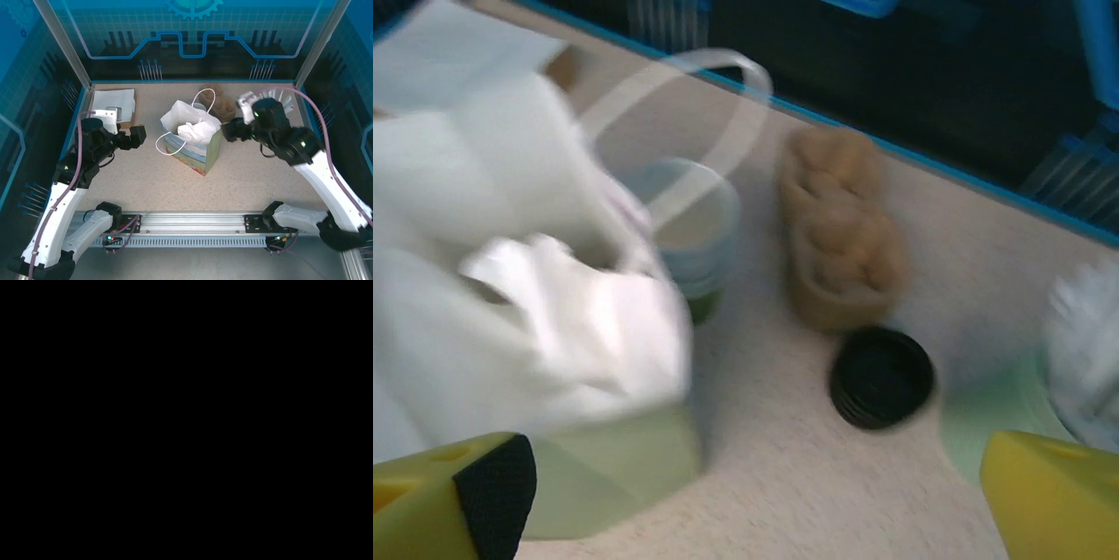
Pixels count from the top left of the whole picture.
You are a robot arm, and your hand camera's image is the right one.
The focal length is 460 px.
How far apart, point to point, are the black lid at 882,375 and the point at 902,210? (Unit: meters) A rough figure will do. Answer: approximately 0.24 m
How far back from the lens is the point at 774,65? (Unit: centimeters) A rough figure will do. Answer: approximately 64 cm
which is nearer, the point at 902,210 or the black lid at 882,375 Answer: the black lid at 882,375
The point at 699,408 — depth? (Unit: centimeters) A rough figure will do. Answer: approximately 44 cm
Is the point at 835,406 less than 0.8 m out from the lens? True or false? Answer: true
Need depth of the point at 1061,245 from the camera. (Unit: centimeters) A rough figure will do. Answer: approximately 57 cm
